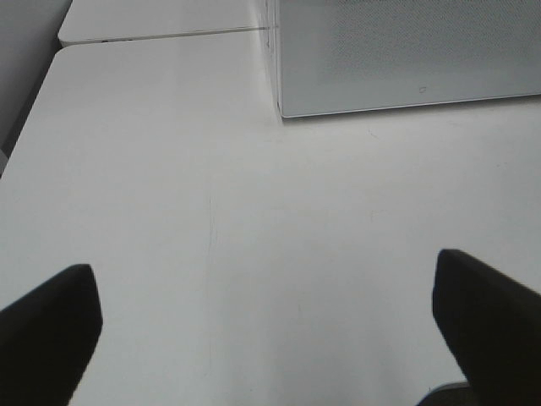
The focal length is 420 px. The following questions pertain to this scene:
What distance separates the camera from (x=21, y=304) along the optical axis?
9.4 cm

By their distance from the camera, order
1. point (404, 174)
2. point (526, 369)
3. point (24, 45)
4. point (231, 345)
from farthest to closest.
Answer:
point (24, 45) → point (404, 174) → point (231, 345) → point (526, 369)

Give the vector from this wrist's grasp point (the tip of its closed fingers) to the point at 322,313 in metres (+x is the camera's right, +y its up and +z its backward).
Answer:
(0.048, -0.084, -0.256)

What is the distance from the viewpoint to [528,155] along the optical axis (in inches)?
19.07

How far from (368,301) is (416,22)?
0.962 ft

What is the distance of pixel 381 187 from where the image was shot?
1.530 ft

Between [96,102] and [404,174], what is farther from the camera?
[96,102]

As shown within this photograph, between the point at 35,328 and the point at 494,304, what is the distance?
0.100 m

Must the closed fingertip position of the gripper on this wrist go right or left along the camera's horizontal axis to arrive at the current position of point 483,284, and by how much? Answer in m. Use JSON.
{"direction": "right", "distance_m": 0.050}

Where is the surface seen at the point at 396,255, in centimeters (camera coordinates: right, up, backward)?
(12.5, -6.9, -41.0)

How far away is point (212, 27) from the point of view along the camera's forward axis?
0.715m

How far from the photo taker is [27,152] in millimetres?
539

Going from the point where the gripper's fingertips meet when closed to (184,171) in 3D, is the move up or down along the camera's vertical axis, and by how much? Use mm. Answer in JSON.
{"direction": "up", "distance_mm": 48}

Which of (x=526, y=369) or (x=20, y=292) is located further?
(x=20, y=292)

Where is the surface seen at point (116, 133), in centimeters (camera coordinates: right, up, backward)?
(-20.2, 6.8, -55.4)

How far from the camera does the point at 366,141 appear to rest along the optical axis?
0.514 m

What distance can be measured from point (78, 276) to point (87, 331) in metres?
0.016

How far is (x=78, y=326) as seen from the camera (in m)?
0.108

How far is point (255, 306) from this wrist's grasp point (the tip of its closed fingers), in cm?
27.6

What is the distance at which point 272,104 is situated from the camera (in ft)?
1.879

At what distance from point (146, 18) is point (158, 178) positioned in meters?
0.393

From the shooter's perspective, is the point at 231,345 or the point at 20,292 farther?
the point at 20,292

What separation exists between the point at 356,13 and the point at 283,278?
10.90 inches

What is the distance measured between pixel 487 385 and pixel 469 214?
0.373 metres

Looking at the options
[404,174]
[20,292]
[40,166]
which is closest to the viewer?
[20,292]

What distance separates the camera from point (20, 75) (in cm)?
65.4

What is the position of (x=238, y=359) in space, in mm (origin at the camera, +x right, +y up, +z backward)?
(-25, -148, -355)
